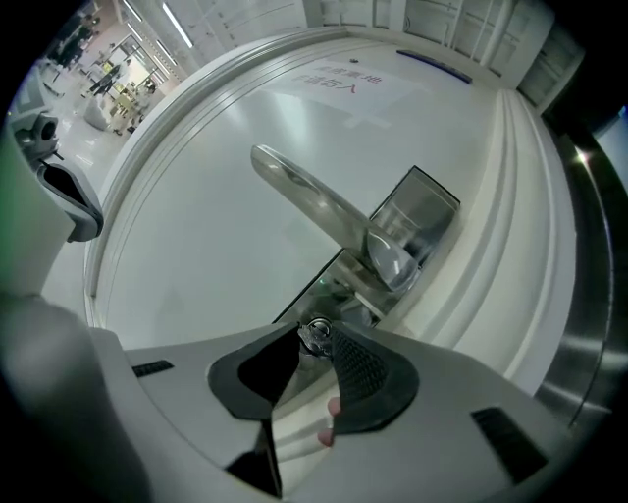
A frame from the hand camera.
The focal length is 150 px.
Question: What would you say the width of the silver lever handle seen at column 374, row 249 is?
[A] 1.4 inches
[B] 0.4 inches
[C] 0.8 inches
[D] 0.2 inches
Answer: C

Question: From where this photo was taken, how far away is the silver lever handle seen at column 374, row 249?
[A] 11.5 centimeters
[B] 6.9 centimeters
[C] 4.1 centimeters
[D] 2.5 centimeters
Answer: B

